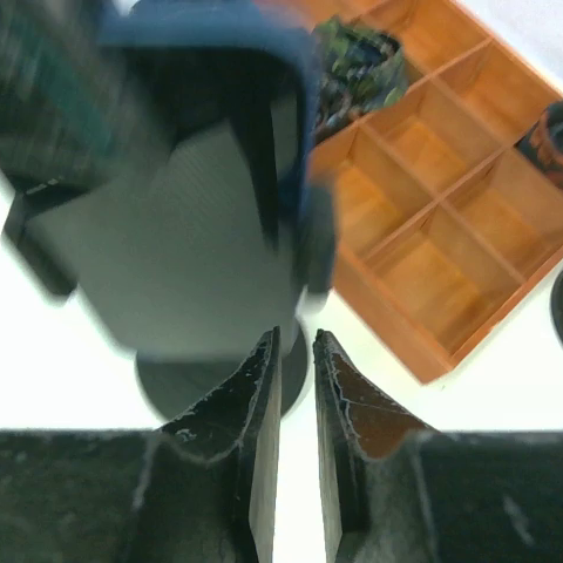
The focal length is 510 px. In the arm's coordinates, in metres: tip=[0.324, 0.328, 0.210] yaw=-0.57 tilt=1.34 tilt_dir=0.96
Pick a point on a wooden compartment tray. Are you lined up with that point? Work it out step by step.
Wooden compartment tray: pixel (460, 225)
Where the gripper would land if it went straight down: (251, 442)
Offset right in the image ≈ 0.137 m
Offset up in the image ≈ 0.145 m
Image right, in the arm's axes = (cos(yaw), sin(yaw)) = (cos(-0.57), sin(-0.57)) = (0.842, -0.540)
Image up, in the arm's axes = (-sin(yaw), cos(yaw)) = (0.540, 0.842)
Move = offset right × image right + offset up × image up = 0.137 × (0.842, -0.540) + 0.145 × (0.540, 0.842) = (0.194, 0.048) m
Target = tip + move = (0.324, 0.328) + (0.194, 0.048) = (0.518, 0.376) m
Distance to move = √(0.194² + 0.048²) = 0.200 m
Lined up (within 0.02 m)? 0.200 ≥ 0.02, so no
